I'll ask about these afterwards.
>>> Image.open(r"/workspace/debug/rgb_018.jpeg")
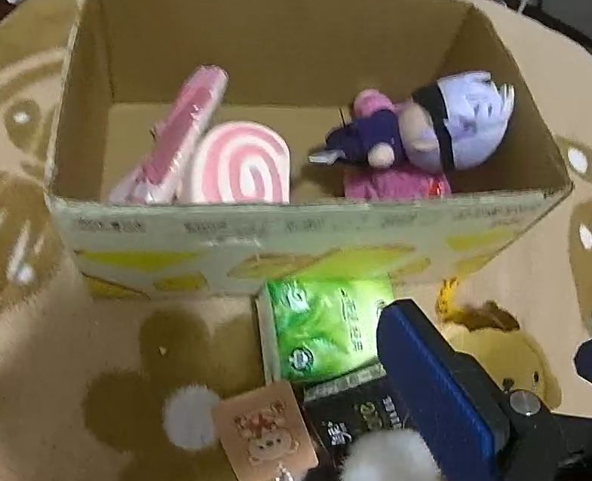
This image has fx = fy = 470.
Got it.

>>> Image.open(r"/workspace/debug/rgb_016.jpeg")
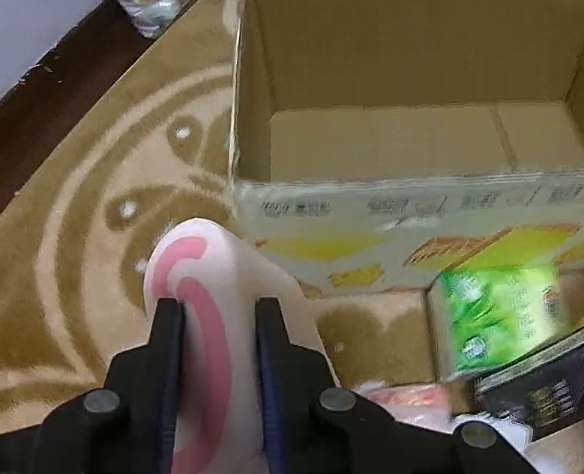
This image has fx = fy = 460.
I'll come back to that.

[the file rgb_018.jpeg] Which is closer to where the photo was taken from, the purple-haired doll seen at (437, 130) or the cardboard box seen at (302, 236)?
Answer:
cardboard box
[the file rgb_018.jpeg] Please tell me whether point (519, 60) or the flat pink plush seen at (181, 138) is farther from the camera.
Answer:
point (519, 60)
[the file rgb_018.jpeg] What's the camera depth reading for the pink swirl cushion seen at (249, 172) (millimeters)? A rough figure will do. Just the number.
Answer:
235
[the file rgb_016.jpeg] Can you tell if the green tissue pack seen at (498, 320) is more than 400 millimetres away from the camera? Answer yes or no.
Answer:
no
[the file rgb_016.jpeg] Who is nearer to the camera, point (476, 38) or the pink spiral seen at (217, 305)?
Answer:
pink spiral seen at (217, 305)
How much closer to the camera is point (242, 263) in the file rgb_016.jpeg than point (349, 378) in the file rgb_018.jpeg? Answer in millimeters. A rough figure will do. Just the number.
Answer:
99
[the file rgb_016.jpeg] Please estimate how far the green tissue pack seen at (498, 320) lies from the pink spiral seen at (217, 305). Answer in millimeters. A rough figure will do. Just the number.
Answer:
162
